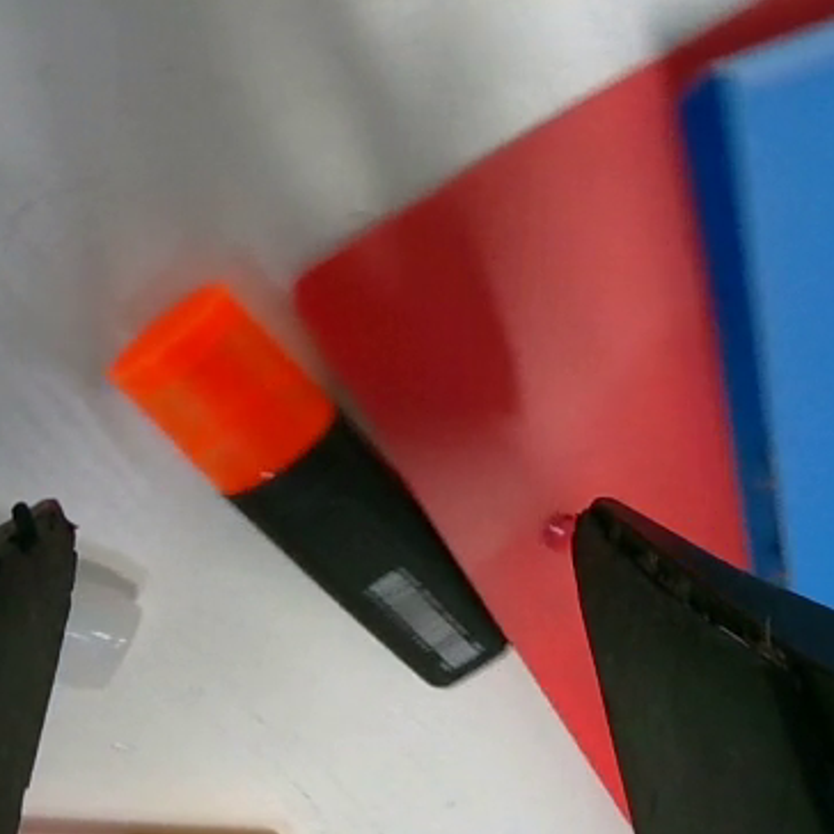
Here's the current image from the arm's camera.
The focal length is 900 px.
> What's the forward offset of the red folder at (551, 319) from the fingertips along the tool axis (m)?
about 0.04 m
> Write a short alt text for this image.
Orange-capped black marker between open gripper fingers
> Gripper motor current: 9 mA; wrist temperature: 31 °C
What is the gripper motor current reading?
9 mA
> What's the lateral misalignment of the red folder at (551, 319) relative to the jaws (m)?
0.04 m to the right
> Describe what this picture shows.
A black marker with a bright orange cap lies on a whitish surface beside a flat red item and a blue object, with two dark gripper fingers at the lower edges and a translucent white object at the left.
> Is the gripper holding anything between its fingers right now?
No, nothing is gripped yet
> Robot self-check: advance 0.03 m in gripper direction; still short of the orange-capped black highlighter at (299, 473)? (yes/no)
no
